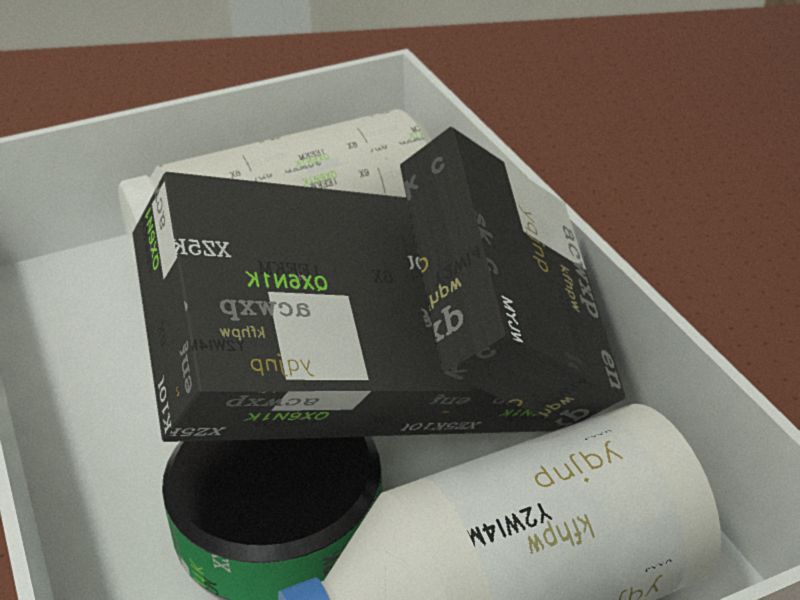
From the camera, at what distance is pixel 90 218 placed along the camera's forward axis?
58.5cm

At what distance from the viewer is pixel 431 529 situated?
35.0 cm

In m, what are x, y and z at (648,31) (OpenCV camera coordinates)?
(0.183, -0.198, 0.793)

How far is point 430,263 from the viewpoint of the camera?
38.6 cm

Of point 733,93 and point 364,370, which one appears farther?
point 733,93

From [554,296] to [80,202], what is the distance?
0.295m

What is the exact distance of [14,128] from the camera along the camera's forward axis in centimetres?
70.0

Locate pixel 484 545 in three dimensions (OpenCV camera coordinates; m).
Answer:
(0.027, 0.079, 0.349)

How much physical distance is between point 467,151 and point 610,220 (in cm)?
22.6

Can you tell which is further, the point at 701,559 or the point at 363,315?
the point at 363,315

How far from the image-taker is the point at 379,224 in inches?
16.93

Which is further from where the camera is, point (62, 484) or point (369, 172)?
point (369, 172)

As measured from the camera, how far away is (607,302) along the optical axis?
0.468 m

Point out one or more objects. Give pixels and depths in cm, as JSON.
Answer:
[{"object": "box", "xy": [507, 283], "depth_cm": 37.1}]

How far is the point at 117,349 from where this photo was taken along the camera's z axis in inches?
20.67

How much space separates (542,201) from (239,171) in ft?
0.515

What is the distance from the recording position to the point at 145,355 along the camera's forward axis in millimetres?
521

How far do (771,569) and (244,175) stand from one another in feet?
0.944
